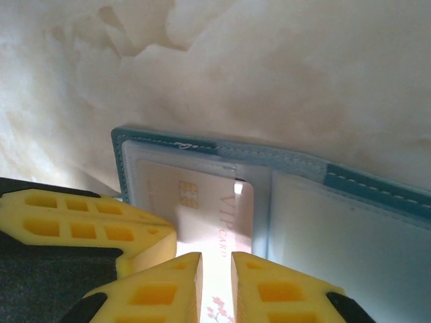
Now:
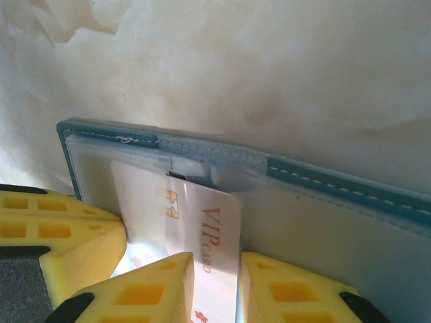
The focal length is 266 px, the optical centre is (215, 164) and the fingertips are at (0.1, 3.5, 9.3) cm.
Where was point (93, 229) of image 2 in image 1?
[152, 233]
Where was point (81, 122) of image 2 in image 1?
[139, 128]
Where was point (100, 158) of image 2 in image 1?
[157, 162]
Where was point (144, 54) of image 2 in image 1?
[214, 70]
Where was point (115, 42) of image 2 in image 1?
[186, 58]
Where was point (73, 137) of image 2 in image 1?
[128, 142]
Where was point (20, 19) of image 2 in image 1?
[89, 34]
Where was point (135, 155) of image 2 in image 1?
[192, 160]
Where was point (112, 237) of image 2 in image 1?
[169, 241]
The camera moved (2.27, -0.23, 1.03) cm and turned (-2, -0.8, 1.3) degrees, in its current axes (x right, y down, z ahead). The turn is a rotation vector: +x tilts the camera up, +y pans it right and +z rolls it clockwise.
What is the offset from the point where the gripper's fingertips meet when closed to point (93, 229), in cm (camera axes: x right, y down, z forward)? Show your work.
In image 1: (152, 233)
Lens distortion: small
Corrected for the turn = (152, 233) rotated by (2, 0.8, -1.3) degrees = (158, 224)
Parallax in x = 158 - 93 = 65 px
Pixels from centre = 158 - 215 = -57 px
Depth = (focal length * move right - pixels from centre * move ahead) / parallax = (266 * 2.27 - (-57) * 1.03) / 65 = (603.82 - (-58.71)) / 65 = 662.53 / 65 = 10.2 cm
Right of the camera = (x - centre x) * depth / focal length = (93 - 215) * 10.2 / 266 = -4.7 cm
Down from the camera = (y - centre y) * depth / focal length = (229 - 164) * 10.2 / 266 = 2.5 cm
From the fingertips = (right, down, depth) - fingertips = (-4.7, 2.5, 10.2) - (0.1, 3.5, 9.3) = (-4.8, -1.0, 0.9) cm
Would closing now pinch that exact spot? maybe
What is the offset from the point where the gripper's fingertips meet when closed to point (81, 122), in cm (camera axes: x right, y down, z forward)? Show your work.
In image 1: (139, 128)
Lens distortion: small
Corrected for the turn = (139, 128) rotated by (2, 0.8, -1.3) degrees = (142, 120)
Parallax in x = 142 - 81 = 61 px
Pixels from centre = 142 - 215 = -73 px
Depth = (focal length * move right - pixels from centre * move ahead) / parallax = (266 * 2.27 - (-73) * 1.03) / 61 = (603.82 - (-75.19)) / 61 = 679.01 / 61 = 11.1 cm
Right of the camera = (x - centre x) * depth / focal length = (81 - 215) * 11.1 / 266 = -5.6 cm
Down from the camera = (y - centre y) * depth / focal length = (122 - 164) * 11.1 / 266 = -1.8 cm
From the fingertips = (right, down, depth) - fingertips = (-5.6, -1.8, 11.1) - (0.1, 3.5, 9.3) = (-5.7, -5.3, 1.8) cm
Would closing now pinch that exact spot? no
